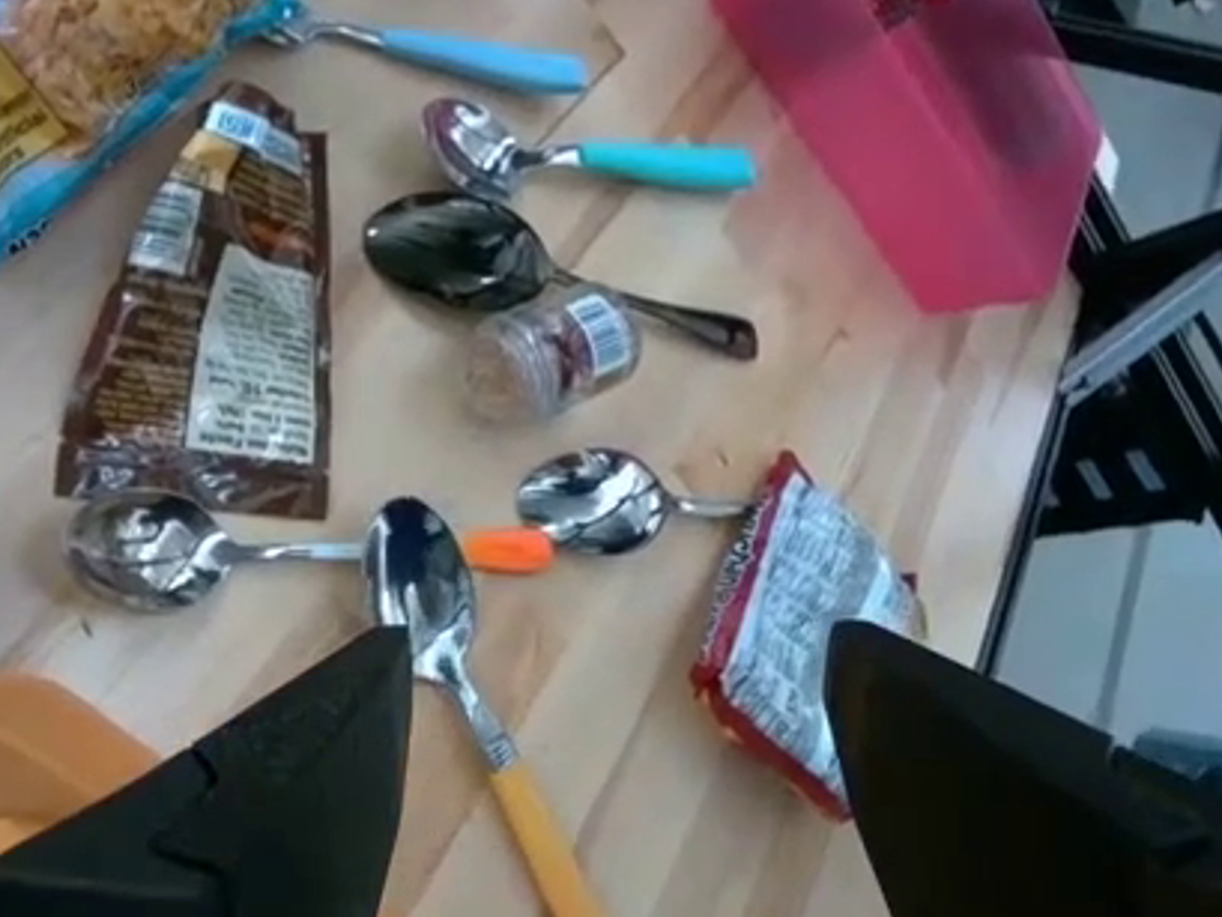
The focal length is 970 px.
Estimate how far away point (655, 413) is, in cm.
41.1
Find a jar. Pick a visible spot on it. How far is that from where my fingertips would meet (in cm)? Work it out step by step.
Where the fingertips would meet: at (627, 662), depth ≈ 11.0 cm
Jar: at (560, 347), depth ≈ 33.3 cm
Ahead = object depth − fingertip depth = 33.3 − 11.0 = 22.3 cm
Right of the fingertips ≈ -0.2 cm
Down from the fingertips ≈ -6.9 cm
Distance = √(ahead² + right² + down²) = √(22.3² + (-0.2)² + (-6.9)²) = 23.3 cm
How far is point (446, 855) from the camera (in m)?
0.315
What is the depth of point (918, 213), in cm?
51.7
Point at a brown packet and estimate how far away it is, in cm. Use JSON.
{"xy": [201, 392], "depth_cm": 28.6}
